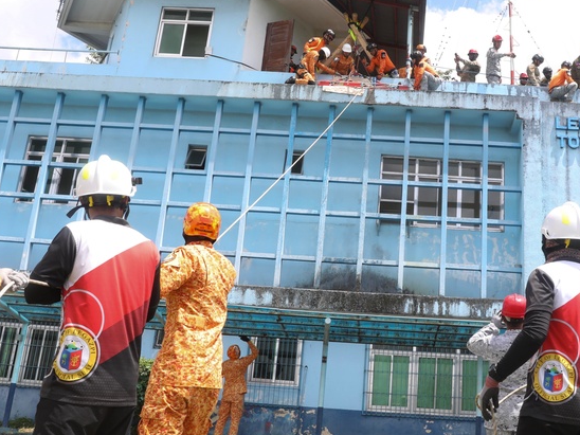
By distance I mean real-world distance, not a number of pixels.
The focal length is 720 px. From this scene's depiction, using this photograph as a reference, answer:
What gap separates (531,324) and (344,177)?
10595mm

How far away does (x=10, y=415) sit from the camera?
13966 millimetres

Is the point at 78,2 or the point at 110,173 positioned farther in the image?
the point at 78,2

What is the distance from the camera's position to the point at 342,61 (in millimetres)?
15164

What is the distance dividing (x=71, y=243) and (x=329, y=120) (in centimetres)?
1131

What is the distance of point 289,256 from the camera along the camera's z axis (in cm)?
1346

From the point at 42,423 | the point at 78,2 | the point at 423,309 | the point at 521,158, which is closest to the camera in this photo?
the point at 42,423

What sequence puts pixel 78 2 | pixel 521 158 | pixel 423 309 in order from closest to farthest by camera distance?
1. pixel 423 309
2. pixel 521 158
3. pixel 78 2

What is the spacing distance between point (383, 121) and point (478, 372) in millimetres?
5301

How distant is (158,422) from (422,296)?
26.6ft

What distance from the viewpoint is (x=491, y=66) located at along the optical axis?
1527cm

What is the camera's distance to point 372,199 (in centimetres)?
1413

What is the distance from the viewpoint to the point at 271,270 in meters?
13.9

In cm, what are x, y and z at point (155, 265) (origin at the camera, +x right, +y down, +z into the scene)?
(-70, 25, 394)

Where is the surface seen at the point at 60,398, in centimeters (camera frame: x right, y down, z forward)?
(-103, 82, 346)

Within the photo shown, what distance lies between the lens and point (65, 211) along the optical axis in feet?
48.4

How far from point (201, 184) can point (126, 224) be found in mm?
10822

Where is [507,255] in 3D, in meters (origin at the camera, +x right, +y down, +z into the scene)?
(4.12, 0.73, 13.26)

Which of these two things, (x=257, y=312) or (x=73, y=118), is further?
(x=73, y=118)

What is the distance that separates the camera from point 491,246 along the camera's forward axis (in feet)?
44.0

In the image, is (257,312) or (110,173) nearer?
(110,173)

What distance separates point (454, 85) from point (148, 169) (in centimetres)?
643

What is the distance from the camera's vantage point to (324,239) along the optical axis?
13.9 meters
